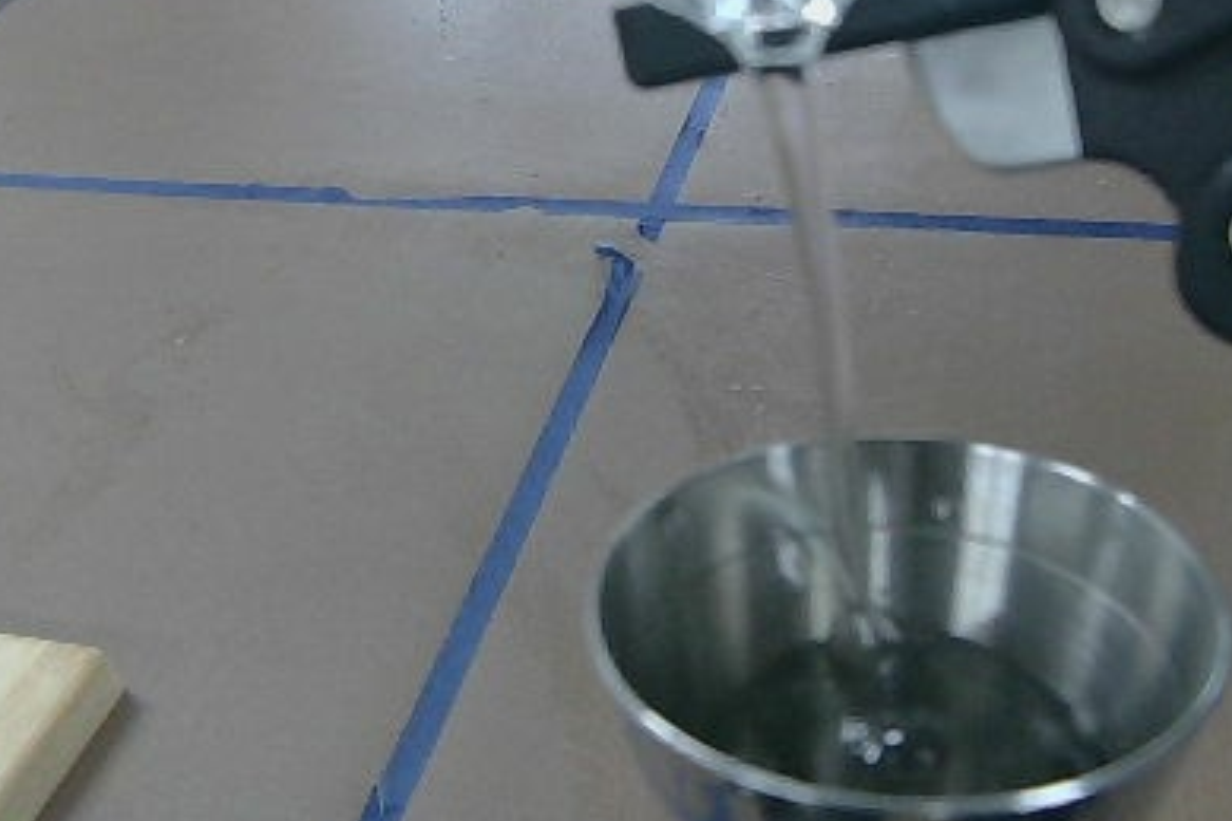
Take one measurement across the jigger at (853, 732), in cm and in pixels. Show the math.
True size ≈ 5.9 cm
Edges: (631, 732), (1192, 732)
Size in the image = 1192 − 631 = 561 px
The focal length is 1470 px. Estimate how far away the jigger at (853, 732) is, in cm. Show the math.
Depth = focal length × true size ÷ size in the image = 1470 × 5.9 ÷ 561 = 15.5 cm
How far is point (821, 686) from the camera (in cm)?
18.2
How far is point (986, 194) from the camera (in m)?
0.558
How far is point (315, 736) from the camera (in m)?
0.381
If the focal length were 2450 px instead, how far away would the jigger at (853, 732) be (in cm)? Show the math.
Depth = focal length × true size ÷ size in the image = 2450 × 5.9 ÷ 561 = 25.8 cm
